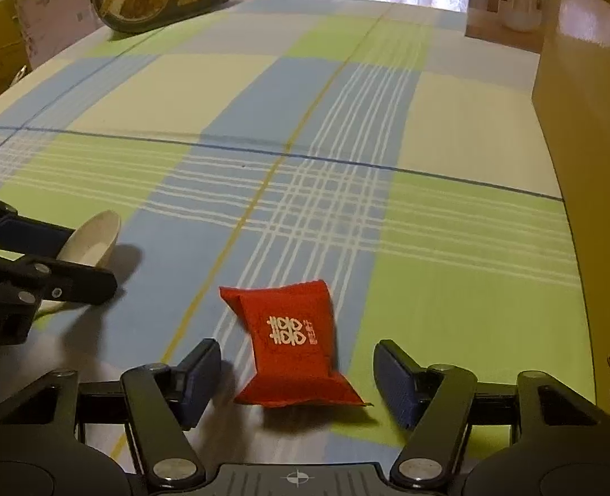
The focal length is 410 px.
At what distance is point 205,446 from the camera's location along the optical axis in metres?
0.14

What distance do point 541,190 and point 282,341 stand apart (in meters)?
0.21

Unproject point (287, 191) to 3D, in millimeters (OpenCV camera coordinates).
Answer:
(-11, -33, 247)

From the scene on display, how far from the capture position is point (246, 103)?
0.33m

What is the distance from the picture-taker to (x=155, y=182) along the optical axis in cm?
25.9

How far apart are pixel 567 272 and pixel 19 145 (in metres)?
0.43

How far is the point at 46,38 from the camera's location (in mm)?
937

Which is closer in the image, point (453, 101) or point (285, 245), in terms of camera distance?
point (285, 245)

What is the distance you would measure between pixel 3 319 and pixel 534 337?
0.21 metres

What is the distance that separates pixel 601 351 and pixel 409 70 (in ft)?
1.02

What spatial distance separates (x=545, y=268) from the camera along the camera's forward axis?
0.20m

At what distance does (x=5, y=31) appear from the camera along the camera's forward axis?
2.711ft

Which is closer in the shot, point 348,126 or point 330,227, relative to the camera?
point 330,227

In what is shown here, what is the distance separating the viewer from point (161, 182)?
0.26m

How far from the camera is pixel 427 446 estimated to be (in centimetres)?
6.1

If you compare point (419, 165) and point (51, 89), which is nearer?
point (419, 165)

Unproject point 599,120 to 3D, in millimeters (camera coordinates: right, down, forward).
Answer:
(157, -67, 175)
